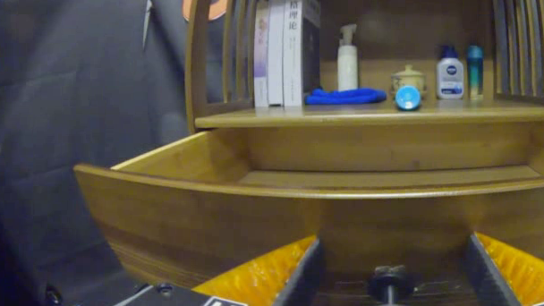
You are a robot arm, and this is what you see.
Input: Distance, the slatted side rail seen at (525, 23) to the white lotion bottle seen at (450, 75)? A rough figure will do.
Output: 0.22 m
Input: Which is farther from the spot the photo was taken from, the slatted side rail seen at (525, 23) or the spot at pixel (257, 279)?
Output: the slatted side rail seen at (525, 23)
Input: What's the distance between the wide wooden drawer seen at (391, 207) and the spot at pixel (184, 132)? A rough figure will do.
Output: 1.19 m
